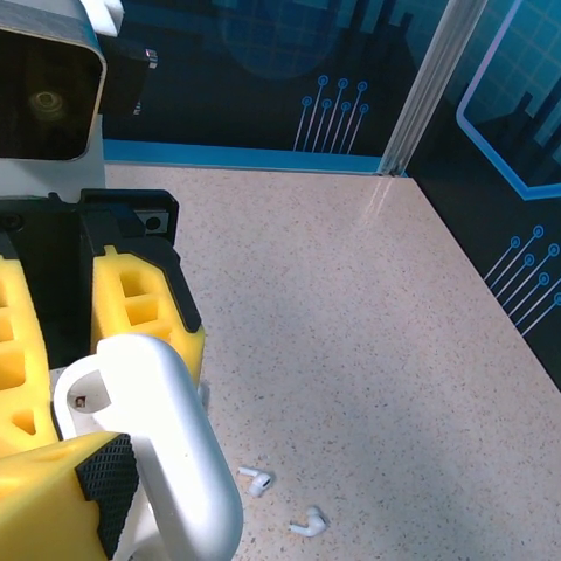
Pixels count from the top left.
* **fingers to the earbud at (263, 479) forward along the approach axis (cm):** 22.4
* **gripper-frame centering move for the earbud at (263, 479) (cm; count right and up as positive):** (-7.6, -26.9)
